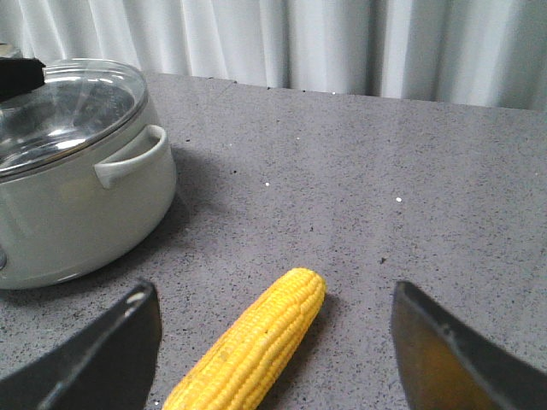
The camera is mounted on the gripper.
Question: Should the end effector go left or right so it's aligned with the corn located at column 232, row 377?
Answer: left

Question: How much approach distance remains between the fingertips and the corn (inches)?
Answer: 4.4

Question: does the pot located at column 88, row 174 fall within 7 in of gripper tips
Answer: nope

